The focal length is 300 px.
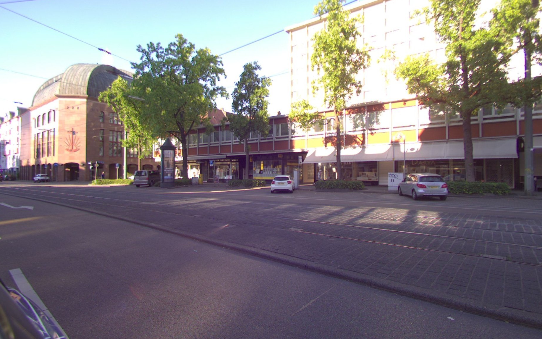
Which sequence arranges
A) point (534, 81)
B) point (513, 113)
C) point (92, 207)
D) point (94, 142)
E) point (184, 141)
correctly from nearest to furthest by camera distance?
1. point (92, 207)
2. point (534, 81)
3. point (513, 113)
4. point (184, 141)
5. point (94, 142)

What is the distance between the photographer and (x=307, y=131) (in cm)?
2927

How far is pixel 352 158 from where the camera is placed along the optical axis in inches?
1124

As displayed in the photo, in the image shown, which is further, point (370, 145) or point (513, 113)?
point (370, 145)

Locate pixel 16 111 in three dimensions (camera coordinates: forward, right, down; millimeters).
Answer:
(75376, -65674, -14512)

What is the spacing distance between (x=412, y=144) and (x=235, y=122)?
16.8 metres

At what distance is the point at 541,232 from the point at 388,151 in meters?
21.0

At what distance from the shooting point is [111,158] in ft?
201

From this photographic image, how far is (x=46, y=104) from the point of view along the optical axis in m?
60.6

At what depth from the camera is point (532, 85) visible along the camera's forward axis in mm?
16486

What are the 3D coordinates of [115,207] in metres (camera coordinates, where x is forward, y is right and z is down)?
(11.95, -6.33, 1.50)

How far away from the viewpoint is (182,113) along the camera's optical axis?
115 ft

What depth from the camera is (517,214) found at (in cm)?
1094

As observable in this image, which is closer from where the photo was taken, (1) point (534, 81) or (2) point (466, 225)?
(2) point (466, 225)

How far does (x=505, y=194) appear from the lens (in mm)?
18549

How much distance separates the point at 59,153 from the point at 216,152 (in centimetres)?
3652

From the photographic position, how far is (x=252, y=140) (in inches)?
1466

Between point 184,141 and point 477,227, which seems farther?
point 184,141

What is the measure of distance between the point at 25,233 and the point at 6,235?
0.38 meters

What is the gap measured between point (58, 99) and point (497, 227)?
68.9m

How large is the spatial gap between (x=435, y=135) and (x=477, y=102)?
8.00m

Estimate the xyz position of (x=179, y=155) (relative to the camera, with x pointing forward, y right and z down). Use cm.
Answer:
(4532, -1407, -215)

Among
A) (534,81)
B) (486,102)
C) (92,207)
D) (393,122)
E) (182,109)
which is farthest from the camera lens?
(182,109)
